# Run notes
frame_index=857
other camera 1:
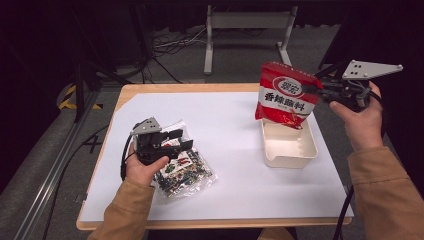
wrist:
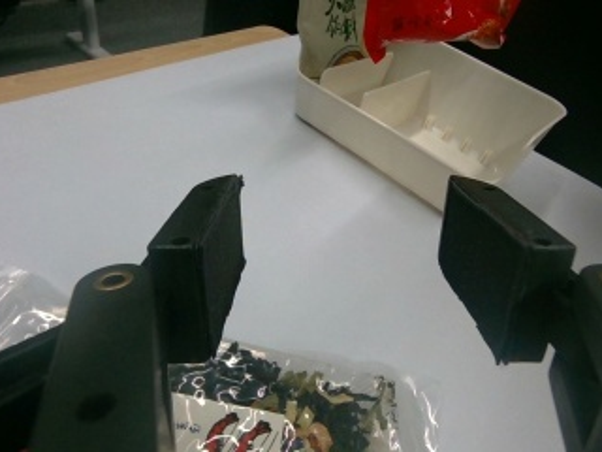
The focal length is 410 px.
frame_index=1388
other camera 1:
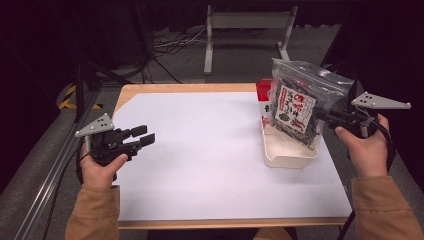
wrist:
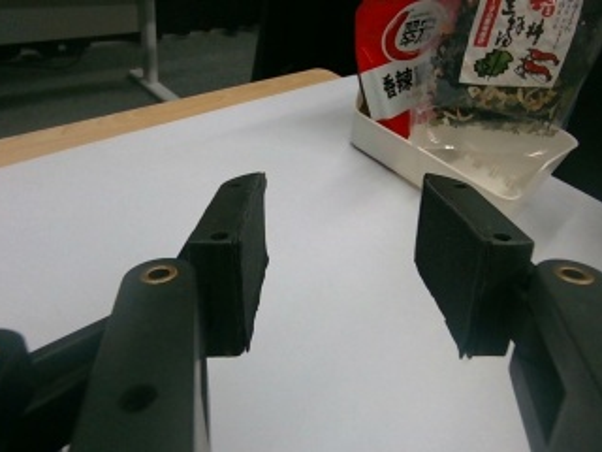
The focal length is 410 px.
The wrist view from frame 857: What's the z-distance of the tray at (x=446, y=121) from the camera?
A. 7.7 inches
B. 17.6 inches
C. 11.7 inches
B
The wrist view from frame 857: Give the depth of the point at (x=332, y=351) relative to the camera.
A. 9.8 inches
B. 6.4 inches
A
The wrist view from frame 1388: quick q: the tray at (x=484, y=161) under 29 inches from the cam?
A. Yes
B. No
A
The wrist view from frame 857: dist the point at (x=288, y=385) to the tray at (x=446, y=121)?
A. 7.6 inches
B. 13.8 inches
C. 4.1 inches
B
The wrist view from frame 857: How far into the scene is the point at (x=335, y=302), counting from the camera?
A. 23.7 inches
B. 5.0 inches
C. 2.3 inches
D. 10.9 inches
D
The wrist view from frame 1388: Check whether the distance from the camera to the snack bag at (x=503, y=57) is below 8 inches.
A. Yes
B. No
B
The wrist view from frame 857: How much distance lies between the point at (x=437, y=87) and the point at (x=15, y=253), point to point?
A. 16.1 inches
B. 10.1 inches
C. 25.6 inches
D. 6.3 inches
A
